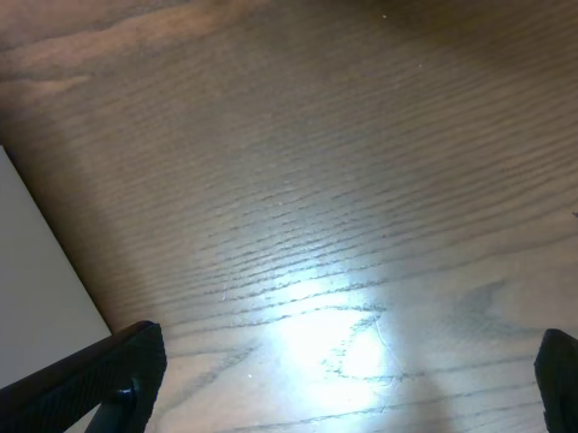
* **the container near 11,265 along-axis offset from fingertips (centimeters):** 9.8
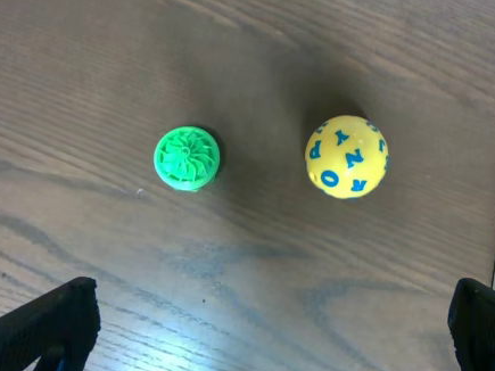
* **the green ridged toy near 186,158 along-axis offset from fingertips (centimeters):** 19.2
